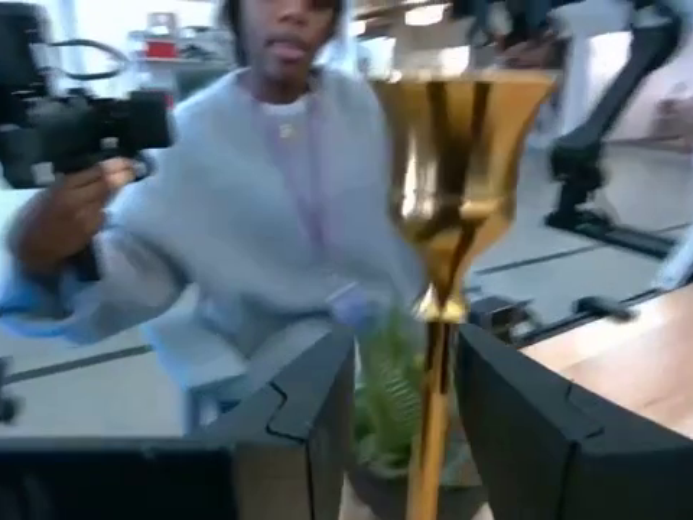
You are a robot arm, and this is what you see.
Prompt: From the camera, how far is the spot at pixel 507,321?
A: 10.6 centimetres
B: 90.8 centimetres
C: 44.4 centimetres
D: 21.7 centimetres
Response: C

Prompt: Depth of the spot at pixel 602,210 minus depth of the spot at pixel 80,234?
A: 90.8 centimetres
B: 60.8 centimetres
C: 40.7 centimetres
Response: C

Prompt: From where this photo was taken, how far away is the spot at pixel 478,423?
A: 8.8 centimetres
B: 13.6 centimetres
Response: A

